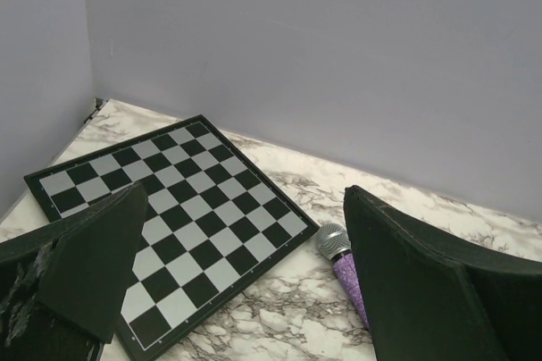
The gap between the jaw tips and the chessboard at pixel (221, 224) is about thirty-eight centimetres.
